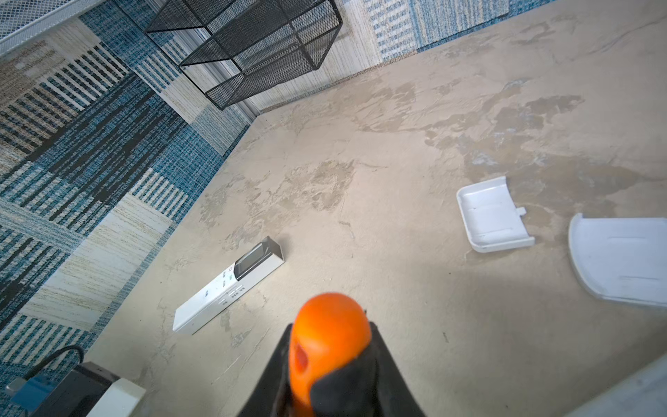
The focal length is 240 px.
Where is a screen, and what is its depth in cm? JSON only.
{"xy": [251, 259], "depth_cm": 27.2}
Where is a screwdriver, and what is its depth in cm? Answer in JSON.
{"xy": [327, 346], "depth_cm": 6.3}
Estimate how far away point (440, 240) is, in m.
0.20
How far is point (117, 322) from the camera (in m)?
0.42
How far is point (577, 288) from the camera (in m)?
0.14
